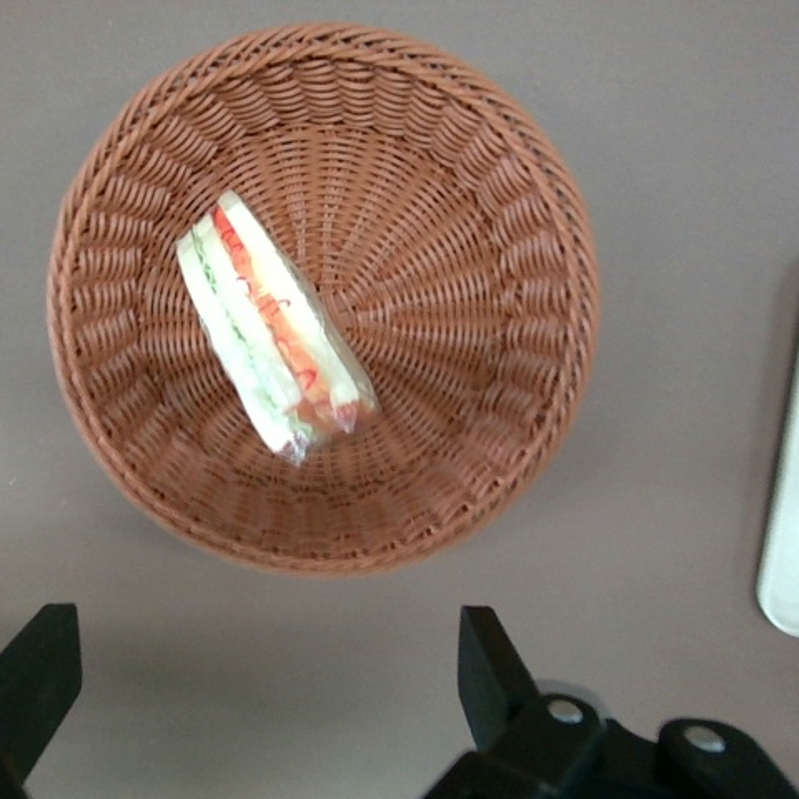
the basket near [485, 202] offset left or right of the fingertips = 4.1 in to the right
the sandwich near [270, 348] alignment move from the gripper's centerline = 0.5 in to the left; 2.2 in up
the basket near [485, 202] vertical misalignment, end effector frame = 5.2 in up
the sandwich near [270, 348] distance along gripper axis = 6.0 in
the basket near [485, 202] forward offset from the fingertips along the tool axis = 8.8 in
